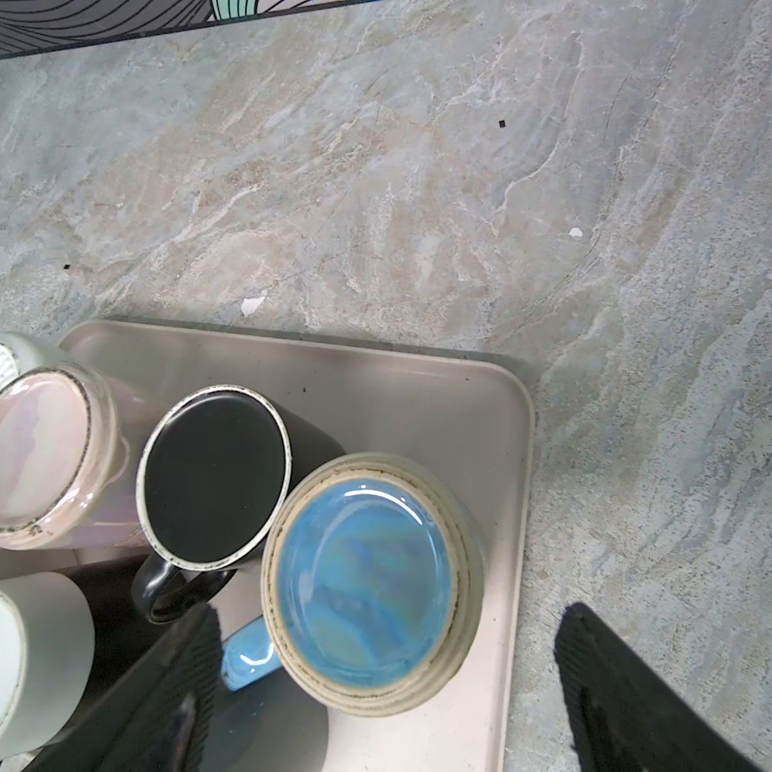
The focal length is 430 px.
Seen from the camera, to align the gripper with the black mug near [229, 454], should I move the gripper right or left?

left

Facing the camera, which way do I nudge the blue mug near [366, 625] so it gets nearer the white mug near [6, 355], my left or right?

right

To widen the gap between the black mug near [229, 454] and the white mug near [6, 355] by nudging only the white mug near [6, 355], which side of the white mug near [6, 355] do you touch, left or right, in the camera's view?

right

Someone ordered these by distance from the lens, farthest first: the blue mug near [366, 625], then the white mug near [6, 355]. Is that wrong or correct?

wrong

